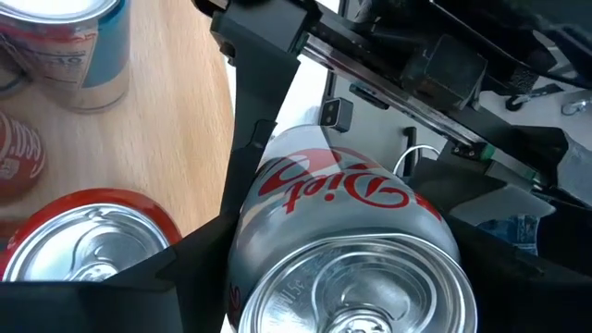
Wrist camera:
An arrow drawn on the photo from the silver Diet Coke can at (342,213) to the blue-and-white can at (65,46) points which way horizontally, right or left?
Left.
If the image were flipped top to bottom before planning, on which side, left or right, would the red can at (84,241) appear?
Left.
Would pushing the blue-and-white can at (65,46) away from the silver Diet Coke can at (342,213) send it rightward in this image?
No.
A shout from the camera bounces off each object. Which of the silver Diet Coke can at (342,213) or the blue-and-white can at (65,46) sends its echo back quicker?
The silver Diet Coke can.
